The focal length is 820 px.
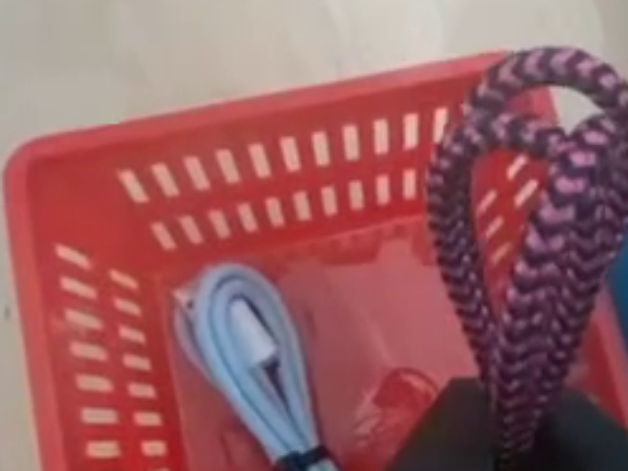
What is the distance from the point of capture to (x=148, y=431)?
0.632 feet

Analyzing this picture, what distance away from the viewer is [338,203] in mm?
212

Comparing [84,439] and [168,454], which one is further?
[168,454]

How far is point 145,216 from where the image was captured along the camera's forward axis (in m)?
0.195

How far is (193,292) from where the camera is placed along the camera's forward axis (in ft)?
0.677

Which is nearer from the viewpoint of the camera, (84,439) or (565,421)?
(565,421)

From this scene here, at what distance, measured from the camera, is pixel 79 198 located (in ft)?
0.596

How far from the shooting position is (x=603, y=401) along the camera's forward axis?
0.161 m

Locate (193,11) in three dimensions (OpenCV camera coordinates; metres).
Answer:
(-0.033, -0.063, 0.246)

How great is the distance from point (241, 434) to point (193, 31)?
0.114m

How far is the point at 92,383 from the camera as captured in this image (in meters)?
0.176

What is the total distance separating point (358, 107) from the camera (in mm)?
176

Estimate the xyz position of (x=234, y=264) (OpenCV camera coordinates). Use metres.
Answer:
(-0.019, 0.007, 0.206)

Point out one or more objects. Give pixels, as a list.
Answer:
- looped pink-and-black braided cable (525, 221)

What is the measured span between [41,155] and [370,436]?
102mm

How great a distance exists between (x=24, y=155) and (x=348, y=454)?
10.3 centimetres

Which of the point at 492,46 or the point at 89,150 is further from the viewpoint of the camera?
the point at 492,46

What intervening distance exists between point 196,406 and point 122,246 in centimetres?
4.6
